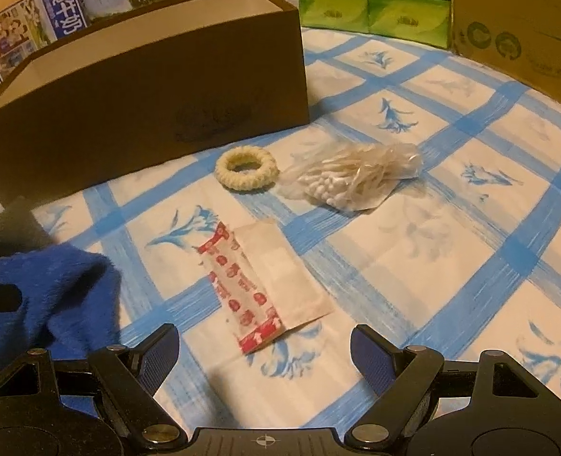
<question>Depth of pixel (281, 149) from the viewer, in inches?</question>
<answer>The depth is 12.3 inches.</answer>
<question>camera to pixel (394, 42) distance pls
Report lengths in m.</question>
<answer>0.457 meters.</answer>
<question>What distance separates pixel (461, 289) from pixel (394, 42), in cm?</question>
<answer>Somewhere around 40.7 centimeters.</answer>
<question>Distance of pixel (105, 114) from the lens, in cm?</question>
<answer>Pixel (105, 114) sits about 27.2 centimeters away.</answer>
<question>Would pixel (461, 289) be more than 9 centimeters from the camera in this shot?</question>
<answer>yes</answer>
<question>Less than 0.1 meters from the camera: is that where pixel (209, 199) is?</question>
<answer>no</answer>
